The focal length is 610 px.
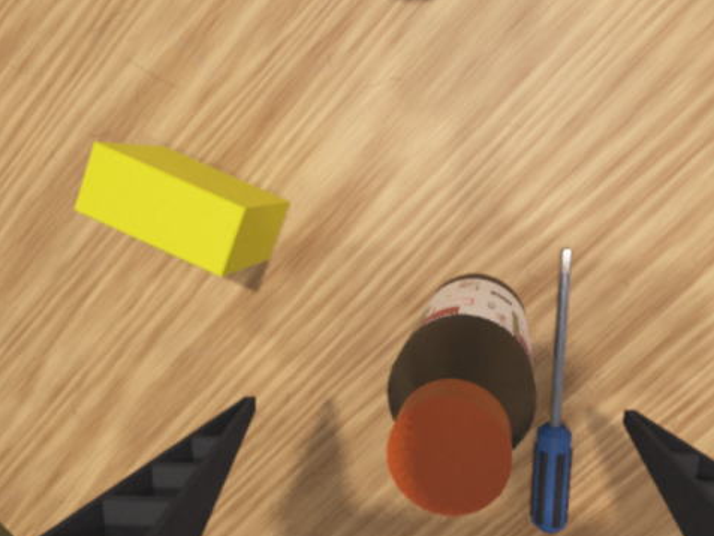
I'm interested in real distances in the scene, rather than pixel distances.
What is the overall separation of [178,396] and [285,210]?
0.110 meters

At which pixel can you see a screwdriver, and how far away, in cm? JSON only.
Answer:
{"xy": [554, 431], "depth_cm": 25.7}

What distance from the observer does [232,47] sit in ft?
0.913

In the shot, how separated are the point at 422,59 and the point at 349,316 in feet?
0.389

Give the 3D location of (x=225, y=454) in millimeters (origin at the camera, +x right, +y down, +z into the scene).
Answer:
(-30, 43, 147)

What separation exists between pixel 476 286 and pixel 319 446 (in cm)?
11.9

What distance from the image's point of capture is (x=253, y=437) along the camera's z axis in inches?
12.07

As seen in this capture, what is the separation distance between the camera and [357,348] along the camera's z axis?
0.941 feet

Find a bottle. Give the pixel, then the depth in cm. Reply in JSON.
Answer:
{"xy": [458, 397], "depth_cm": 14.4}

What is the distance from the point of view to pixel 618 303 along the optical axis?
255mm

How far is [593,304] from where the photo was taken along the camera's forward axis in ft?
0.847

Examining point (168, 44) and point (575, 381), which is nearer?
point (575, 381)

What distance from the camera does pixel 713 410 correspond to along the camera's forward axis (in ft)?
0.830

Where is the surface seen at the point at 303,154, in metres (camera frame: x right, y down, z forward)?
(-0.024, -0.051, 0.278)

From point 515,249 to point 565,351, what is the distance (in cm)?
4.8

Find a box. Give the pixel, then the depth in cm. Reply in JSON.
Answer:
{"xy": [181, 205], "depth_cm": 24.0}

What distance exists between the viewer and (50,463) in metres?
0.337

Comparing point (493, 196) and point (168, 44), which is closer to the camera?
point (493, 196)

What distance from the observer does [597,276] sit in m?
0.256

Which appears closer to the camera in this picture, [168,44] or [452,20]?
[452,20]
